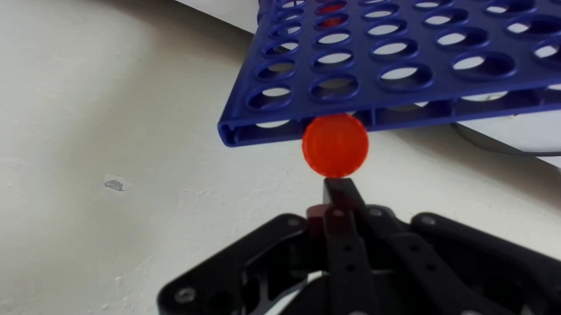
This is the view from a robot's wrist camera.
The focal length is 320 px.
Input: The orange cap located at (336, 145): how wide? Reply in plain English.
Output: Just about 3.1 centimetres.
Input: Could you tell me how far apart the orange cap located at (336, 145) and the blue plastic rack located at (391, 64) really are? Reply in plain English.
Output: Around 5.8 centimetres, point to point.
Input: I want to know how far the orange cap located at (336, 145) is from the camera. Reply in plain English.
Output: Roughly 15.0 centimetres from the viewpoint.
